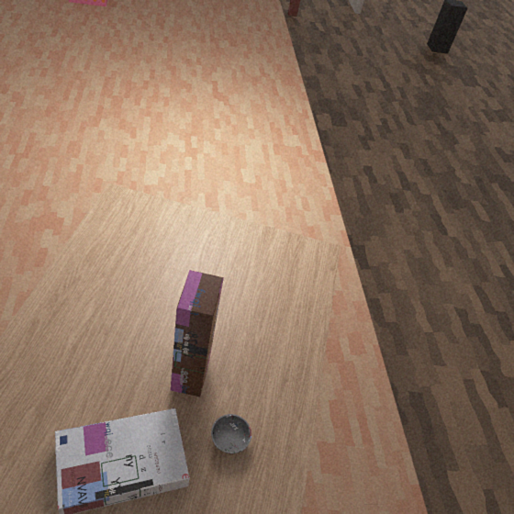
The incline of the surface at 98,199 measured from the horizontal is 4°.
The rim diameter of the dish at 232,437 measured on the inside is 4.8 centimetres.
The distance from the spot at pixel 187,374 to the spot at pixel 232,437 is 9.8 centimetres.
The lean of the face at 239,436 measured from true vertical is 89°.
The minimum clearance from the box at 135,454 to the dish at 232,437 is 3.8 centimetres.
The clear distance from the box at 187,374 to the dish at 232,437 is 4.3 centimetres.
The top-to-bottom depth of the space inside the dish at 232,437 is 1.2 centimetres.
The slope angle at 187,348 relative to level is 90°.
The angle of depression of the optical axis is 46°.
